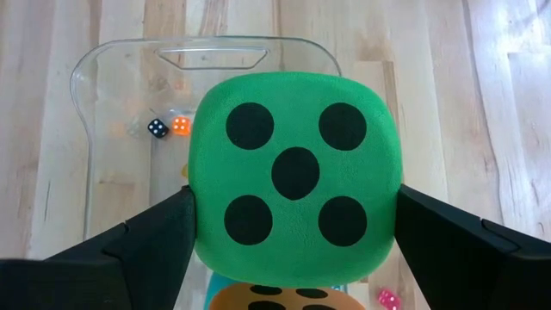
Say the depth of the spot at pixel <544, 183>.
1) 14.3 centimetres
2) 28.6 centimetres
2) 28.6 centimetres
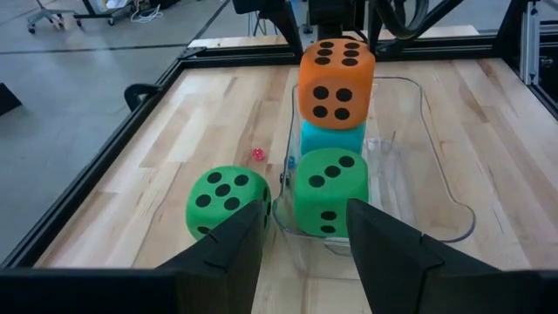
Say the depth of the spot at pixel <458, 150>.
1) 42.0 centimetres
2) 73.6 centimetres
1) 42.0 centimetres
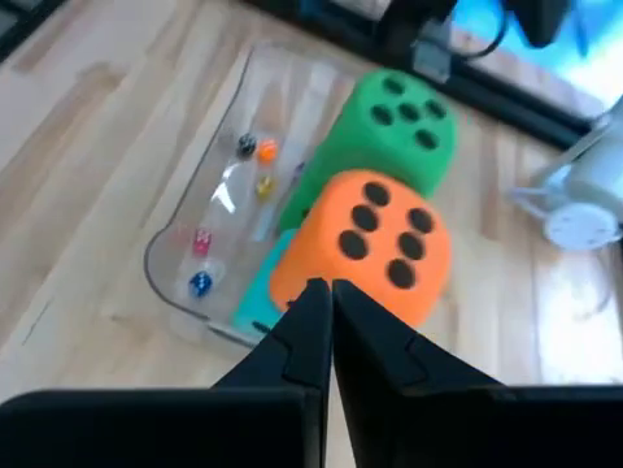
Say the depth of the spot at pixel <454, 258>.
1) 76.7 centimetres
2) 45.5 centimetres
2) 45.5 centimetres
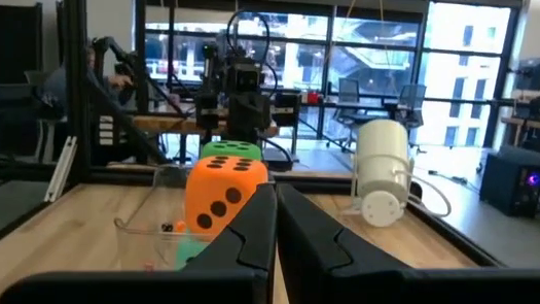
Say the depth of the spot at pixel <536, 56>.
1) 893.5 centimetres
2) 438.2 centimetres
2) 438.2 centimetres
